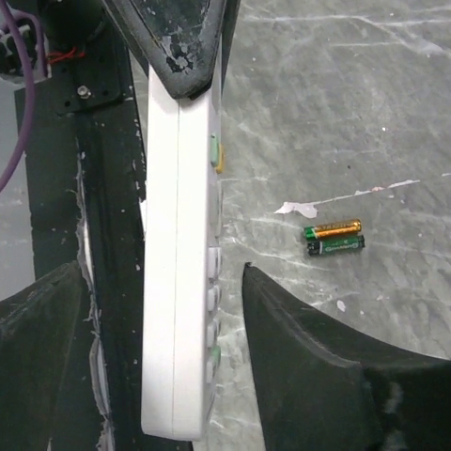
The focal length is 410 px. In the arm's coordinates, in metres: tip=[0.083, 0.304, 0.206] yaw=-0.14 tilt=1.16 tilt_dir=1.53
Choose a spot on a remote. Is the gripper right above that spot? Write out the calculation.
Remote: pixel (179, 272)
Spot straight below the gripper: (224, 311)
Error right in the picture ≈ 0.014 m (measured parallel to the ground, though from here the point appears left of the landing spot)
Error up in the picture ≈ -0.004 m
Picture right, in the arm's axes = (cos(yaw), sin(yaw)) = (cos(-0.14), sin(-0.14)) = (0.990, -0.140)
Picture up, in the arm's axes = (-sin(yaw), cos(yaw)) = (0.140, 0.990)
Move = error right × picture right + error up × picture up = 0.014 × (0.990, -0.140) + (-0.004) × (0.140, 0.990) = (0.013, -0.006) m
Target = tip + move = (0.083, 0.304) + (0.013, -0.006) = (0.096, 0.298) m
Distance to move = √(0.013² + (-0.006)²) = 0.014 m
Lined up (within 0.02 m)? 0.014 < 0.02, so yes
